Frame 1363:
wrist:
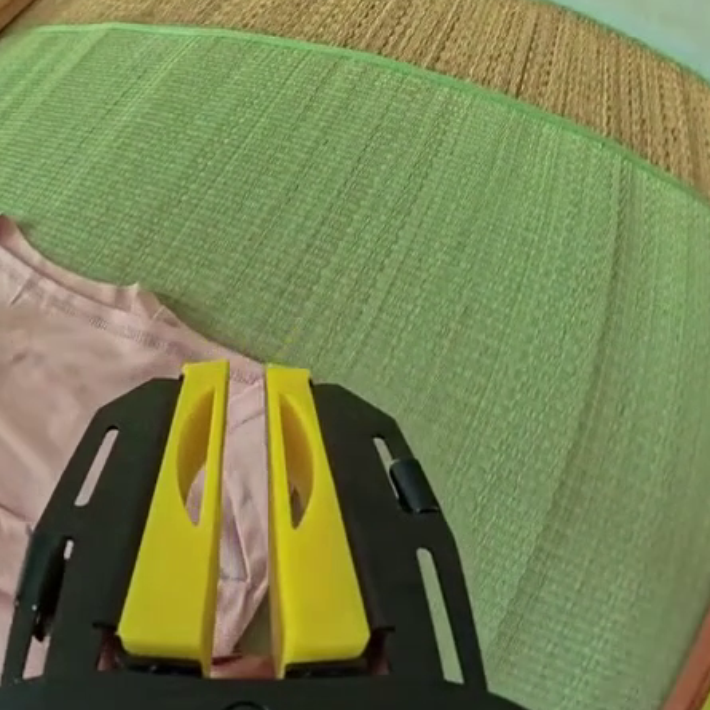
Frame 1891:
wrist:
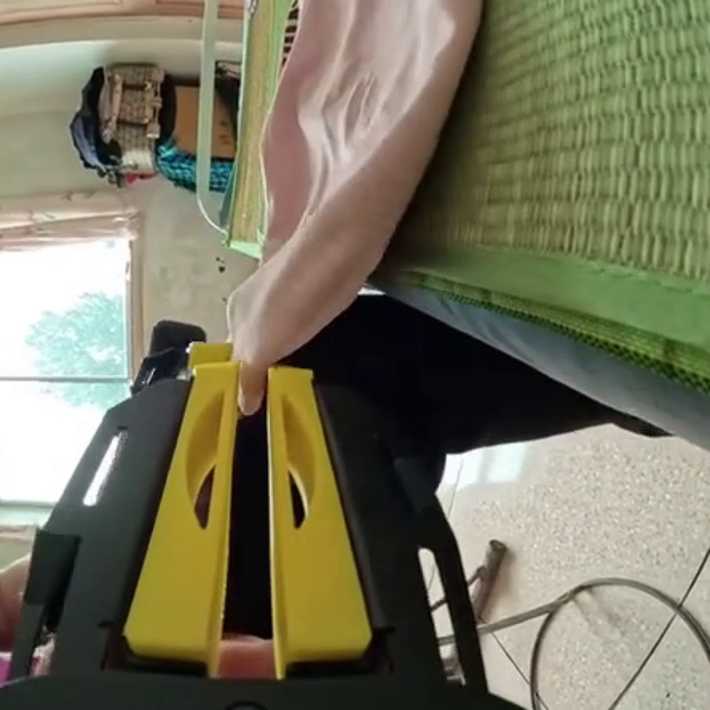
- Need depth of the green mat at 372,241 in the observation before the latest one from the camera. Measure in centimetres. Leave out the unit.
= 44.8
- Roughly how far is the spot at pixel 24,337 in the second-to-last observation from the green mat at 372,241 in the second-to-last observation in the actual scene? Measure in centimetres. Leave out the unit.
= 38.2
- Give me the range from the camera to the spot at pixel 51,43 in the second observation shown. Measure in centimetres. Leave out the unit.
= 184.4
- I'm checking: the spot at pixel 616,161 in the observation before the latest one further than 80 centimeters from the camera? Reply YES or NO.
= NO
